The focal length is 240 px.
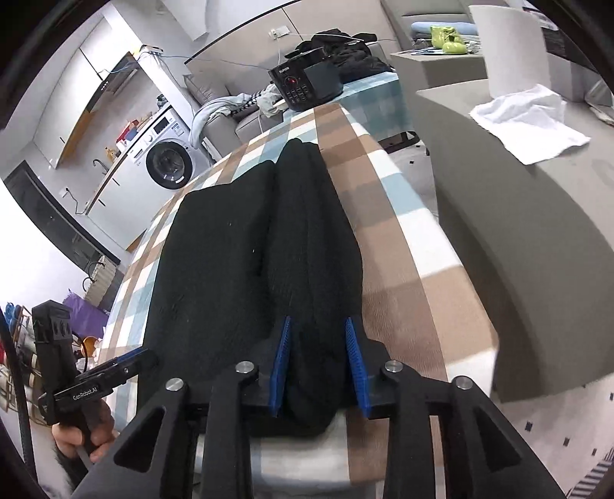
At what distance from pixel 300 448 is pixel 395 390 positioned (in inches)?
4.31

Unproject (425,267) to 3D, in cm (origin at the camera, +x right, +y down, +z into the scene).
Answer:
(8.3, 0.2, 16.9)

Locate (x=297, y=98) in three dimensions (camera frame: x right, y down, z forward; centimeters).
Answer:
(-9.3, -74.9, 86.8)

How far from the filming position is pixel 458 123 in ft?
0.607

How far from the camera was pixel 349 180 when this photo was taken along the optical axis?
275 mm

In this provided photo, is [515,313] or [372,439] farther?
[515,313]

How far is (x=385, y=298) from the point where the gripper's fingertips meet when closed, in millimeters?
66

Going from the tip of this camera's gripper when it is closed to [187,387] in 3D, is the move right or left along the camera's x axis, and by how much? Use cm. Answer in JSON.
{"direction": "left", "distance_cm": 4.8}

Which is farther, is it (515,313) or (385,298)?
(515,313)

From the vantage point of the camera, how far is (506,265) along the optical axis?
0.207 meters

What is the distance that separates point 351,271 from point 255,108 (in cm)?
196.0

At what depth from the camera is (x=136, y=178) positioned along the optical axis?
73.84 inches

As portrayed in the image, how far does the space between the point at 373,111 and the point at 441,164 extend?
0.843m

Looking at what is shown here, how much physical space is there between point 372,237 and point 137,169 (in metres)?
2.729

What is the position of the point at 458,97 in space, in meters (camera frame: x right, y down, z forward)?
(0.172, -0.205, 0.194)

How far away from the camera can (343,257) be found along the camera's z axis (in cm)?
17.9

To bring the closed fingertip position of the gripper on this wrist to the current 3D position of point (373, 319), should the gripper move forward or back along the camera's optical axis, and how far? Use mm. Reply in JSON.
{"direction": "forward", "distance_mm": 36}

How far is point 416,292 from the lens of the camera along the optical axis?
16.2 centimetres

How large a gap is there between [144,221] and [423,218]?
3.186 metres

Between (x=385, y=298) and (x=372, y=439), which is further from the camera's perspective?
(x=385, y=298)

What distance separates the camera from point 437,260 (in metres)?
0.167

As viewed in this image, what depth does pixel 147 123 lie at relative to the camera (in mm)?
1461

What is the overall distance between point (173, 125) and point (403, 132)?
189.8cm

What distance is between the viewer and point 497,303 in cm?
25.6

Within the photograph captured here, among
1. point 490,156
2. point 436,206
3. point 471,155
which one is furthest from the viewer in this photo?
point 436,206

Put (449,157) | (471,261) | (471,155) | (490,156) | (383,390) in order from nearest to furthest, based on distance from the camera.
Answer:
(383,390), (490,156), (471,155), (449,157), (471,261)

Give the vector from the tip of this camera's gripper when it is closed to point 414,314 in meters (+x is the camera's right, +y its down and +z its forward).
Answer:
(0.067, -0.002, 0.024)
